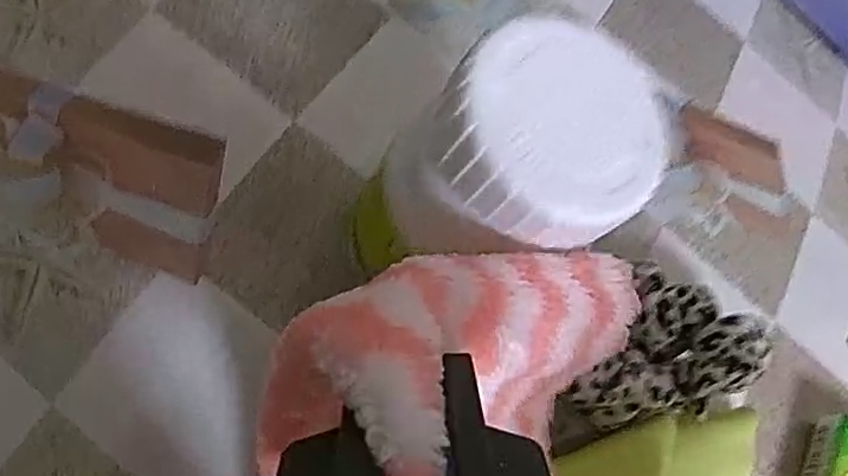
[request] Does a push to the left in the image carry the fluffy pink-and-white striped sock seen at 463,325 away from or toward the black-and-white spotted sock seen at 676,348?
[reply] away from
[request] With a gradient filter shading the upper part of the frame, which of the white ribbed lid or the black-and-white spotted sock seen at 676,348 receives heavier shading?
[reply] the white ribbed lid
[request] Suppose someone pokes the white ribbed lid so it slides right in the picture; does it go toward the centre or away from the centre of the frame?
[reply] away from the centre
[request] Moving straight from the camera at a steady speed, which of the white ribbed lid or the black-and-white spotted sock seen at 676,348 would be reached sooner?
[reply] the white ribbed lid
[request] In a camera coordinate system whose z axis points into the scene, would the white ribbed lid sit at a lower z than the black-and-white spotted sock seen at 676,348?
[reply] yes
[request] The fluffy pink-and-white striped sock seen at 463,325 is not as close as the black-and-white spotted sock seen at 676,348 to which side edge of the photo, right or left?
[reply] right
